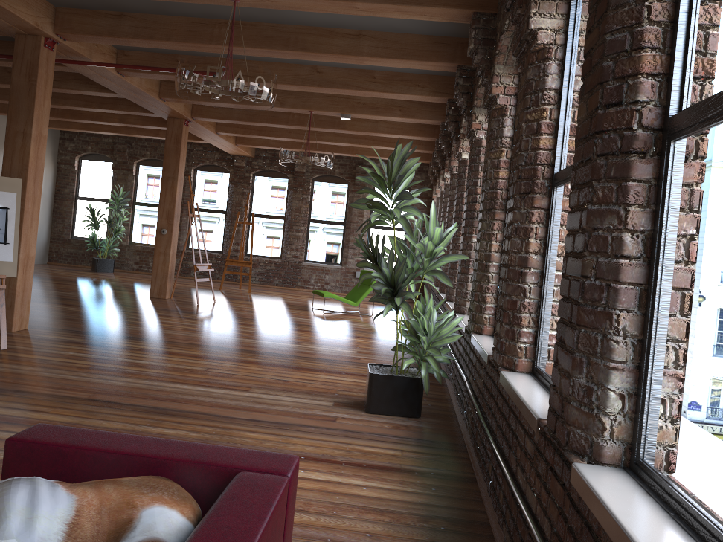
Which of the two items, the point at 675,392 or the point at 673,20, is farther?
the point at 673,20

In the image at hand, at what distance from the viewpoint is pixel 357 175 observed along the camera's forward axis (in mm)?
15522

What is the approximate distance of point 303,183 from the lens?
15776mm

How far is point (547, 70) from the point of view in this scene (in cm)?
339

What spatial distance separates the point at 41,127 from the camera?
22.5 ft

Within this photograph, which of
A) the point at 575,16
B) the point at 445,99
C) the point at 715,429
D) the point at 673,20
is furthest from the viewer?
the point at 445,99

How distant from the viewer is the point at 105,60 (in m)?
7.85

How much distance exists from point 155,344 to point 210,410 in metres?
2.53

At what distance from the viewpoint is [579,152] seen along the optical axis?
2254 millimetres

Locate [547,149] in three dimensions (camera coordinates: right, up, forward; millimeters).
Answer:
(962, 629, 3401)

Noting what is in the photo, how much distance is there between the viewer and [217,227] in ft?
53.0

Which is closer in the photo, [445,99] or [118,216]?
[445,99]

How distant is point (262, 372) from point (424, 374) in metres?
1.85

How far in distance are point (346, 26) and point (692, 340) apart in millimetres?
5474

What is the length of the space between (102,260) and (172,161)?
5.33 m

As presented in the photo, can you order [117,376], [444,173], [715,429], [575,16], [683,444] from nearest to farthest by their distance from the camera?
[715,429]
[683,444]
[575,16]
[117,376]
[444,173]

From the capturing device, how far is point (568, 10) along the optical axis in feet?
11.0

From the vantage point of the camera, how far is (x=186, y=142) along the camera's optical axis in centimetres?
1130

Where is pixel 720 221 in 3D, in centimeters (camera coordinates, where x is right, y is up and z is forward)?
(85, 12, 157)

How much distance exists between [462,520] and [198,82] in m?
3.52

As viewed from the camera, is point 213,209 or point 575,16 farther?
point 213,209

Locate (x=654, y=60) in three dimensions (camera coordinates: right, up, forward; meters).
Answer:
(0.87, 0.62, 1.93)

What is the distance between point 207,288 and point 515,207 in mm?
11126
